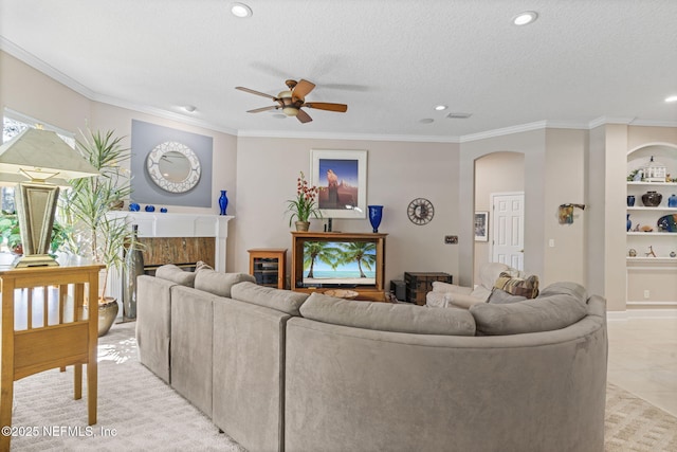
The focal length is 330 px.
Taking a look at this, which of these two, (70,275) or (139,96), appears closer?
(70,275)

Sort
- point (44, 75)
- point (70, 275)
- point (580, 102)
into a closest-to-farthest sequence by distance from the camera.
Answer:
point (70, 275) → point (44, 75) → point (580, 102)

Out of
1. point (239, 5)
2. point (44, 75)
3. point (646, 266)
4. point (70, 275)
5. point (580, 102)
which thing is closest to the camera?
point (70, 275)

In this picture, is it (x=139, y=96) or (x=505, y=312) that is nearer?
(x=505, y=312)

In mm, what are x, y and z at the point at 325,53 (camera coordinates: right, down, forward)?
(-119, -1553, 2977)

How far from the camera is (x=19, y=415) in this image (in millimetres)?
2100

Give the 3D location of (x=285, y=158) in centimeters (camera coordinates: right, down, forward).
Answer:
(-91, -115, 562)

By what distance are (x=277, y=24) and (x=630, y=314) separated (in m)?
6.04

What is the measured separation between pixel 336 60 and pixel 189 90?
192cm

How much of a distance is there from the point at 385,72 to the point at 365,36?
70 cm

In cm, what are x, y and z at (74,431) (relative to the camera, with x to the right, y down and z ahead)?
(-157, 122, 196)

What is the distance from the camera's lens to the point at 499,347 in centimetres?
133

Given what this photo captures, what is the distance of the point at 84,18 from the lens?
2.54m

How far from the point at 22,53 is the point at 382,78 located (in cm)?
344

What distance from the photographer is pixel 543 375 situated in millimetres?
1357

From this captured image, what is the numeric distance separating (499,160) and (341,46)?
526cm

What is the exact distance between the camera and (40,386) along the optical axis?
2.46 metres

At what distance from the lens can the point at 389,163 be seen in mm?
5758

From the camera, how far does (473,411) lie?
131 centimetres

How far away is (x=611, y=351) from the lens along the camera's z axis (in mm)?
3588

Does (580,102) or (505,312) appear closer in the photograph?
(505,312)

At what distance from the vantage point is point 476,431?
1.31 metres

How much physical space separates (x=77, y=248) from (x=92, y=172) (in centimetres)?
209
